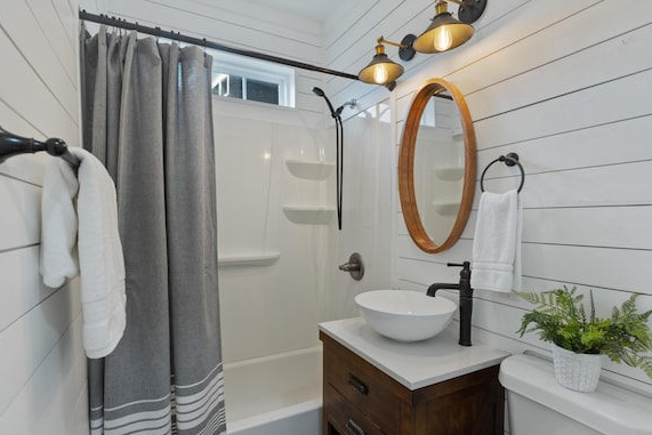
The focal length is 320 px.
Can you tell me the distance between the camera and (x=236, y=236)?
2066 mm

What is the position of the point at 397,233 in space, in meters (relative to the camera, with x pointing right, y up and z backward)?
(0.37, -0.08, -1.66)

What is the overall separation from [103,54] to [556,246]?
5.70ft

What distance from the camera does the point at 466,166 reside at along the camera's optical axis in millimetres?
1252

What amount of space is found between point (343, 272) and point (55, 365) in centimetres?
159

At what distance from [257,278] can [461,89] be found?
1.61 meters

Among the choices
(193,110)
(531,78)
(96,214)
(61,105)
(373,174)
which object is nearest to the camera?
(96,214)

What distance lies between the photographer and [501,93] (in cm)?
116

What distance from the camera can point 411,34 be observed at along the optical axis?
154cm

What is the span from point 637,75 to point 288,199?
1.76 meters

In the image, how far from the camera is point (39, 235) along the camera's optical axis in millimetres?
670

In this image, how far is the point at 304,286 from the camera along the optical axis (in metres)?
2.28

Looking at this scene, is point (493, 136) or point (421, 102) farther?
point (421, 102)

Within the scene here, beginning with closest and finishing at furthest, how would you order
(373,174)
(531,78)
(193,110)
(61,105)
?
(61,105), (531,78), (193,110), (373,174)

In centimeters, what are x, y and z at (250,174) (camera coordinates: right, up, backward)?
(-50, 29, -209)

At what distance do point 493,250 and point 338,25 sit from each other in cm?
184

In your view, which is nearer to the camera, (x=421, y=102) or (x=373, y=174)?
(x=421, y=102)

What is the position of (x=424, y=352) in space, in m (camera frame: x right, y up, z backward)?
(0.35, -0.48, -1.14)

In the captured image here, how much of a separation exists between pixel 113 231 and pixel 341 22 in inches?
78.0

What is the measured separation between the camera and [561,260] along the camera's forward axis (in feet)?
3.26

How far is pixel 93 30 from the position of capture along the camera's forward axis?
1334 mm

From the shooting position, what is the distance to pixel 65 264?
661mm
